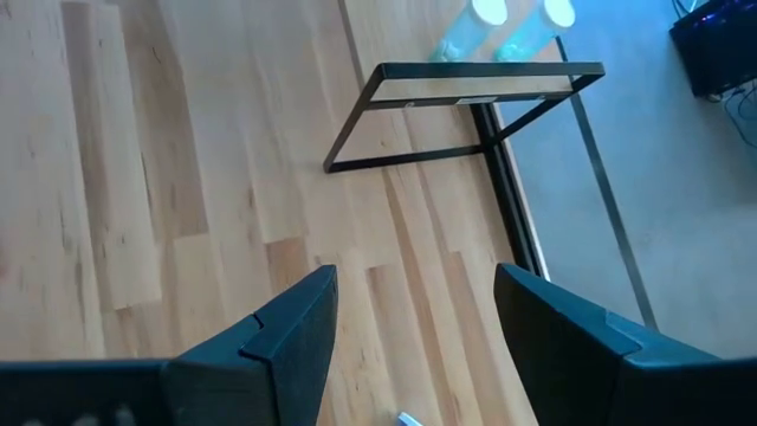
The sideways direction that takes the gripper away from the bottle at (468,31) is left.
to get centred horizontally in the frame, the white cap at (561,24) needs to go left.
